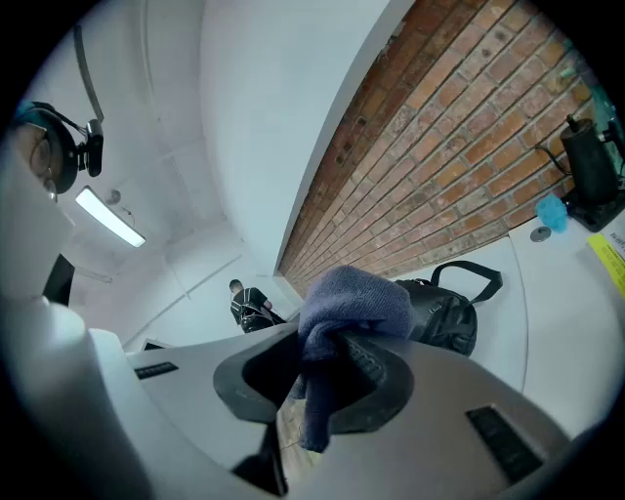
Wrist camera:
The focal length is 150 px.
### Which is further off, the backpack at (444,315) or the cloth at (354,304)?
backpack

### how far away is point (246,210) from the camera in this shot
(in inches) Leave out the unit.
62.7

### camera distance: point (283,267) less than point (310,194)? Yes or no?
no

### how far past point (430,187) is point (204,246), depth-wise
(in inches) Leave out the unit.
86.1

